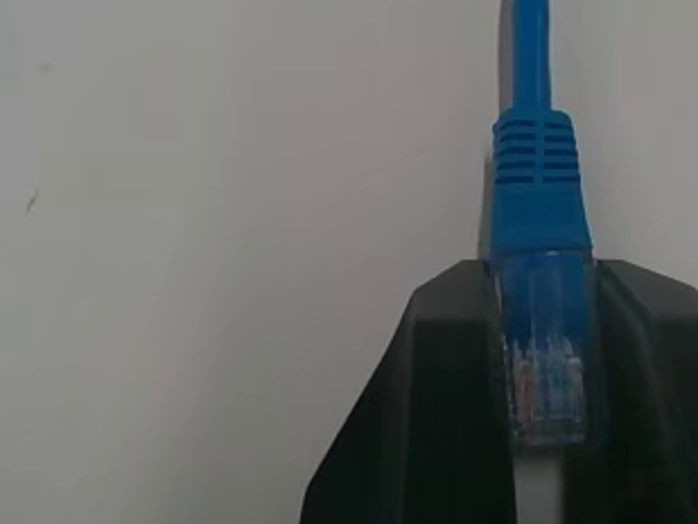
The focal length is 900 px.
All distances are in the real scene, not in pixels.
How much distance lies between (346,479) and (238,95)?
0.070 m

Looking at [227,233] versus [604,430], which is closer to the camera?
[604,430]

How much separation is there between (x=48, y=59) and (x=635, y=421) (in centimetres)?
10.1

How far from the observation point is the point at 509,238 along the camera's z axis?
0.303 feet

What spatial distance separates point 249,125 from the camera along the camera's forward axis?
0.401 feet

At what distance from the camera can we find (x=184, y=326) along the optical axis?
10.9 cm

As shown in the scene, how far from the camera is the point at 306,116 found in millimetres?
122

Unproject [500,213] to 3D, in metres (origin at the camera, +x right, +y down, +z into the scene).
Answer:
(0.016, -0.005, 0.095)

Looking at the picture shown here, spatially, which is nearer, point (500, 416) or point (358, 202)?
point (500, 416)

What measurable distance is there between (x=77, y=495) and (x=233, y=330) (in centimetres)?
2.4

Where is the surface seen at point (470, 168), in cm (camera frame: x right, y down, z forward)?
(1.6, -1.2, 11.4)

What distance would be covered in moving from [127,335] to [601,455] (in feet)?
0.184

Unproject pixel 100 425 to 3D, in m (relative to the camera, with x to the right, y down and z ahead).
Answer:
(-0.027, 0.018, 0.104)

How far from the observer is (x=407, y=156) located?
0.380 ft

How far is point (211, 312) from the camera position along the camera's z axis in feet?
0.358

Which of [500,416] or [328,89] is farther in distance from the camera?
[328,89]

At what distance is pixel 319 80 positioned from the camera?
0.408 feet

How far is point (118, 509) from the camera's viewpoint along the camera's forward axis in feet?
0.325

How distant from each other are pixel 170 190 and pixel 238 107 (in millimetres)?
15

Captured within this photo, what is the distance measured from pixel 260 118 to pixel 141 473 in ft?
0.159

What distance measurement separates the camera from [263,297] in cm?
10.9
